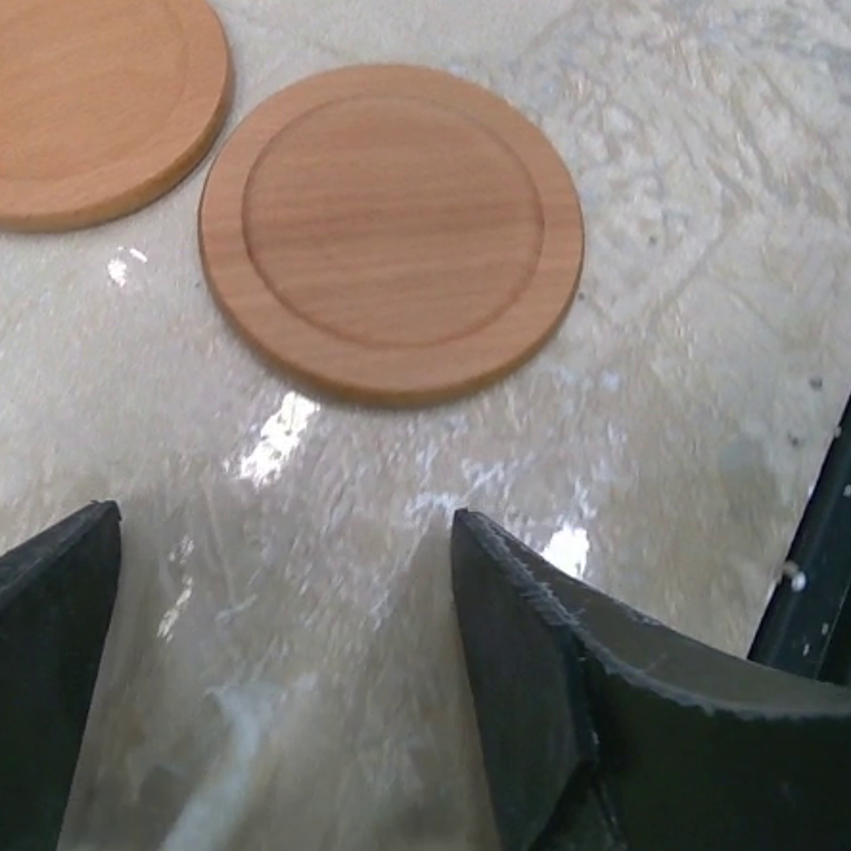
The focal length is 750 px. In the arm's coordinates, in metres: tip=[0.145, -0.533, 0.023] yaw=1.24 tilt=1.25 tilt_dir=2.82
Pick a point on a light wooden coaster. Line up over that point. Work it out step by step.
Light wooden coaster: pixel (395, 238)
Going straight down, the gripper lands at: (284, 538)
Offset right in the picture ≈ 0.024 m
Offset up in the picture ≈ 0.069 m
Picture right, in the arm's axes = (cos(yaw), sin(yaw)) = (cos(1.24), sin(1.24)) = (0.325, 0.946)
Picture up, in the arm's axes = (-sin(yaw), cos(yaw)) = (-0.946, 0.325)
Move = offset right · picture right + offset up · picture up = 0.024 · (0.325, 0.946) + 0.069 · (-0.946, 0.325) = (-0.057, 0.045) m
Goal = tip + move = (0.145, -0.533) + (-0.057, 0.045) = (0.088, -0.488) m
Distance to move = √((-0.057)² + 0.045²) = 0.073 m
Lined up before moving (within 0.02 m)? 0.073 ≥ 0.02, so no
